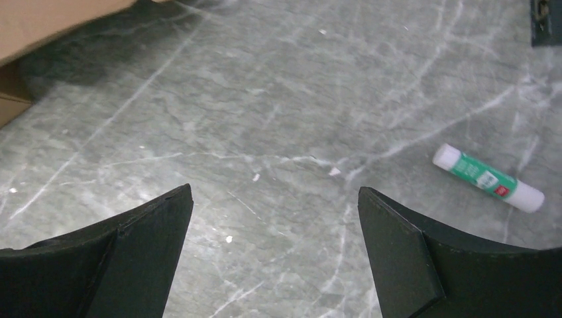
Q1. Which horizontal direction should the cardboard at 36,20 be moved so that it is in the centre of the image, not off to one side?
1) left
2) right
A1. 2

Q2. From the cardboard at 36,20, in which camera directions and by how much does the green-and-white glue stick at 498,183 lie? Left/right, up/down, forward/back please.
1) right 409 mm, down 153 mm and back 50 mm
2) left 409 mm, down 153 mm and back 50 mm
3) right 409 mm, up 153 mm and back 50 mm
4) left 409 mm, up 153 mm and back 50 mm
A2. 1

